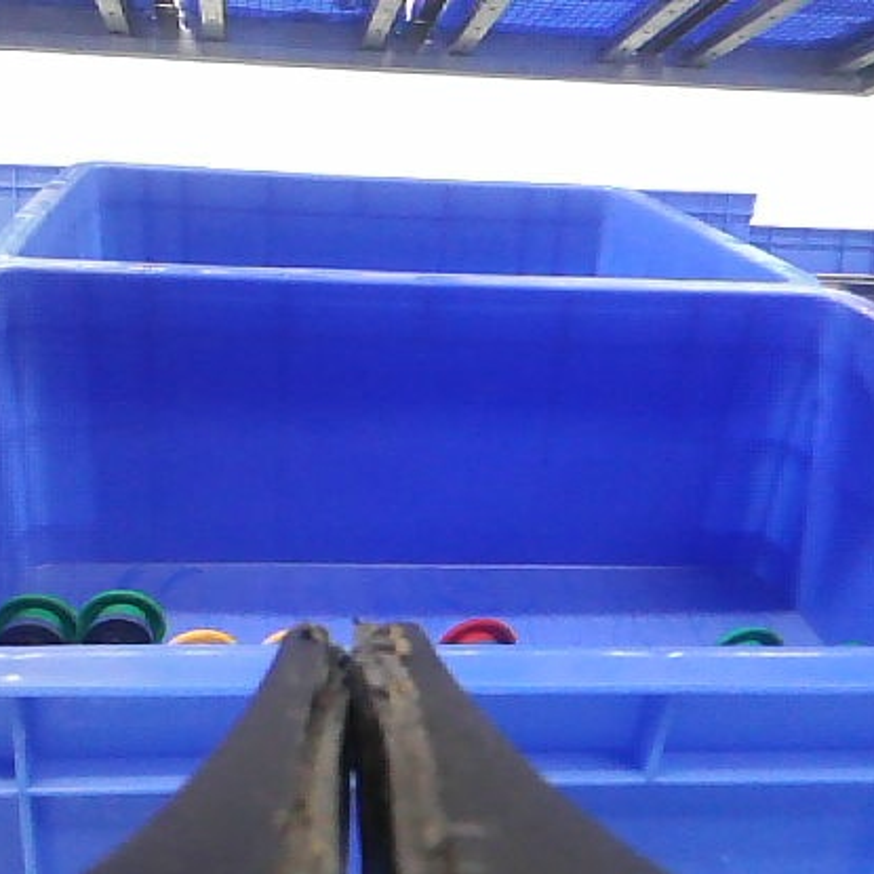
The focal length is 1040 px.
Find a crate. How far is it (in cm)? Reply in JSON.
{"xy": [104, 211], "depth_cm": 75.8}
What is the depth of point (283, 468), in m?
0.527
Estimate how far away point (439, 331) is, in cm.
50.5
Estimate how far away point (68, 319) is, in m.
0.482
